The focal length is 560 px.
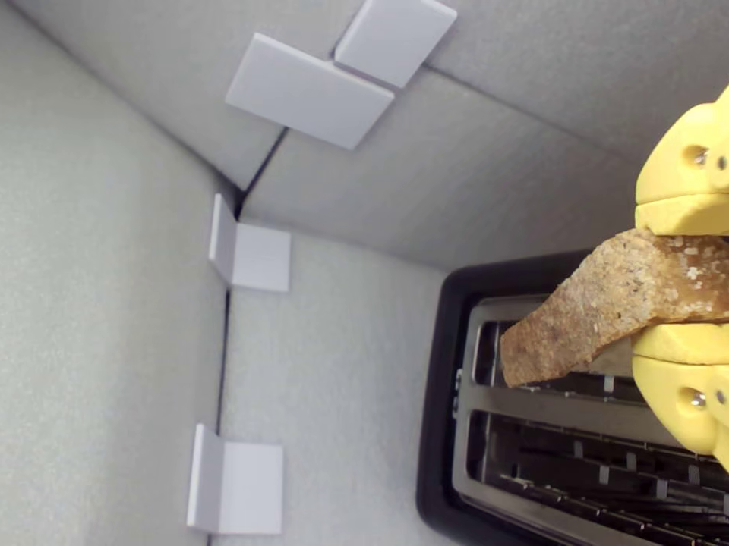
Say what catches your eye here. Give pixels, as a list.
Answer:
- bread (613, 304)

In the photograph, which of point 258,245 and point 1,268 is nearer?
point 1,268

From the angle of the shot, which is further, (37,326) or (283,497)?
(283,497)

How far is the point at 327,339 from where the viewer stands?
571 mm

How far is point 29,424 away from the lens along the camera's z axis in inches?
12.11

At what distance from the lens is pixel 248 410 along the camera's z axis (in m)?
0.498

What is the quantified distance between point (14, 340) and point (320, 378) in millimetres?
288

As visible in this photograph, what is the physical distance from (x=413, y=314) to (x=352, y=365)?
104mm

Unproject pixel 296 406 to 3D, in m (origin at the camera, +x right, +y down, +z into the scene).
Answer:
(-0.064, 0.125, 0.522)

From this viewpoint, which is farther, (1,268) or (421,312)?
(421,312)

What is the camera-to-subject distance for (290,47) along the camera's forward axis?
1.289 feet

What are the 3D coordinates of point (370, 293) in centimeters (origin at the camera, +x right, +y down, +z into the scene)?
(0.7, 2.2, 62.0)

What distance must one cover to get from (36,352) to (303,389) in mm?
257

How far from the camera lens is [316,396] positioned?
1.757 ft

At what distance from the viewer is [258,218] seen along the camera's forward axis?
592 mm

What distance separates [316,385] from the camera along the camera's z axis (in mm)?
541

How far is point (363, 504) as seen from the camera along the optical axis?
50.9 cm

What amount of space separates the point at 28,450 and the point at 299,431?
25.0 centimetres
